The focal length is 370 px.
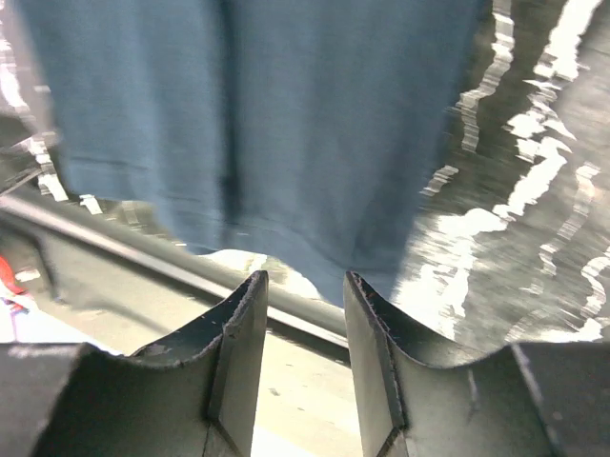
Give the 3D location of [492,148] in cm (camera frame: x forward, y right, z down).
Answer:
(13.9, 6.9, -3.2)

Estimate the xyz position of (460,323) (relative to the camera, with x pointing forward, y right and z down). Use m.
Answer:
(0.183, 0.075, 0.045)

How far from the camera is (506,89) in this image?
128 mm

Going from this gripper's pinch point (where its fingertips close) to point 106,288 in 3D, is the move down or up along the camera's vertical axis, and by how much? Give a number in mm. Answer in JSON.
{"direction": "down", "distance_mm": 26}

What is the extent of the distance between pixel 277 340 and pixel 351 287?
0.438 feet

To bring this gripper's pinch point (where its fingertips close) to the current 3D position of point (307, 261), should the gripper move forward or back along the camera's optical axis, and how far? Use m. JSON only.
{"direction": "forward", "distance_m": 0.054}

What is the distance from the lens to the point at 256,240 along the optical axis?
0.211 metres

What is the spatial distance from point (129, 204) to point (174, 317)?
3.72 inches

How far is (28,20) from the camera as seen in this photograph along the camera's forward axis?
0.661 feet

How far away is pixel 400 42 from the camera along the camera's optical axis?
13.3cm

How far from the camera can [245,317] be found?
0.099m

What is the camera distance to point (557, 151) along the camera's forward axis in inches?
5.14

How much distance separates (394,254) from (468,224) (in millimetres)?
37

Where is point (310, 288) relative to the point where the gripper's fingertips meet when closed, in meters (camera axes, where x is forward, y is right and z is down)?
(0.064, 0.003, 0.013)

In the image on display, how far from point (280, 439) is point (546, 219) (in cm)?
26.8

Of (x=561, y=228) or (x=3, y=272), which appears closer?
(x=561, y=228)

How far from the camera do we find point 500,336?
177 millimetres

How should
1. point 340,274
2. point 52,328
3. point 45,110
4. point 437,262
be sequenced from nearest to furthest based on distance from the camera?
point 437,262 < point 340,274 < point 45,110 < point 52,328

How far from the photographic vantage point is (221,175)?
0.612 feet

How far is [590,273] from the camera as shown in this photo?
0.146m

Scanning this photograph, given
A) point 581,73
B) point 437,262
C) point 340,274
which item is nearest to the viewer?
point 581,73

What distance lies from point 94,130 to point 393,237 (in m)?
0.185

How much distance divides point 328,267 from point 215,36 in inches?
4.78

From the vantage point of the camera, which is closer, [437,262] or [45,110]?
[437,262]

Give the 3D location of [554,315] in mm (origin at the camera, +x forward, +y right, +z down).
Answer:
(161, 107, 36)

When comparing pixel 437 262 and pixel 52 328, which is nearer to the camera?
pixel 437 262

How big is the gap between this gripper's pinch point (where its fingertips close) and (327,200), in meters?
0.048
